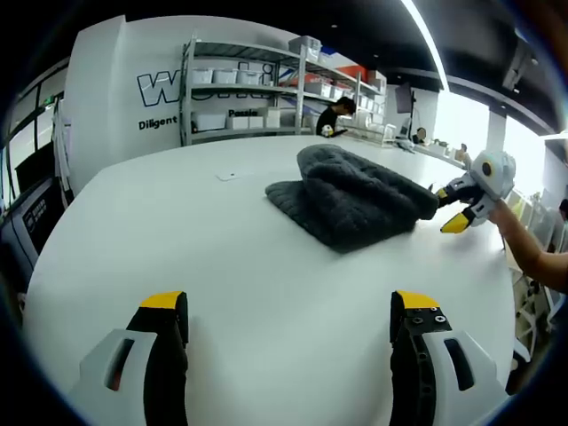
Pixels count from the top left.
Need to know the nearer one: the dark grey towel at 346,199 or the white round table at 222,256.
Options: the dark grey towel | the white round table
the white round table
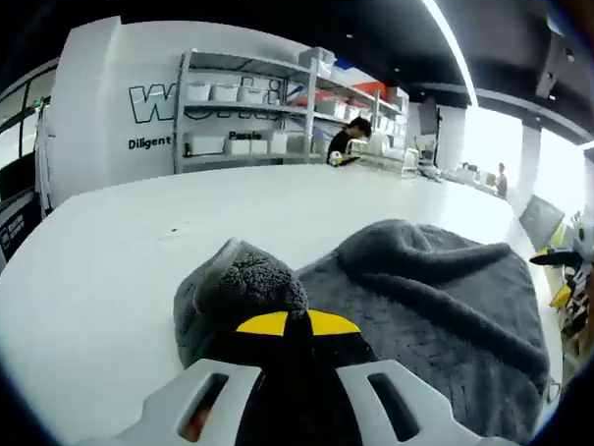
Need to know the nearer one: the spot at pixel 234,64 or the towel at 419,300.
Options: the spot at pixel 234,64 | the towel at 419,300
the towel at 419,300
